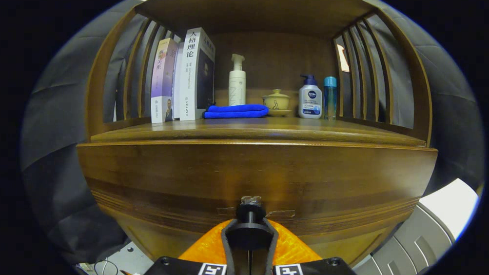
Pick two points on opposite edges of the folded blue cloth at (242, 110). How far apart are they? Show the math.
Actual span ≈ 13.8 cm
Opposite edges: (204, 112), (268, 110)
Span in pixels = sqrt((268 - 204)^2 + (112 - 110)^2) = 64 px
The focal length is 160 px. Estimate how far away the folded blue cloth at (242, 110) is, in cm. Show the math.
Depth = focal length * actual span / span in pixels = 160 * 13.8 / 64 = 34.5 cm
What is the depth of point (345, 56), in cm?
33.8
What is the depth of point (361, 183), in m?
0.153
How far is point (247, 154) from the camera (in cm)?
14.8
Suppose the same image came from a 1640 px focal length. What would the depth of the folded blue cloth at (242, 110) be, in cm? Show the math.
Depth = focal length * actual span / span in pixels = 1640 * 13.8 / 64 = 353.6 cm
